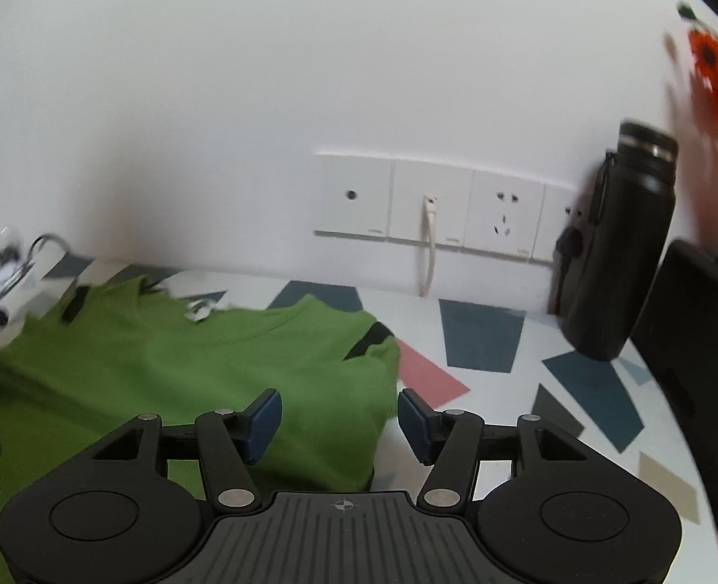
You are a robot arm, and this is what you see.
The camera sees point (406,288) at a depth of 42.2 cm.
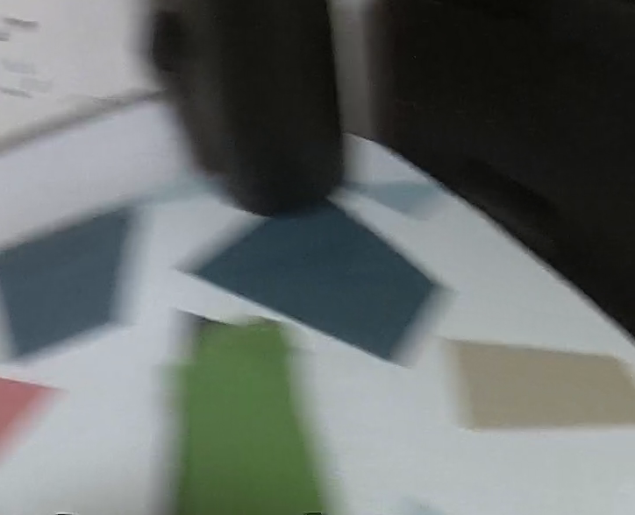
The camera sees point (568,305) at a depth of 28.8 cm.
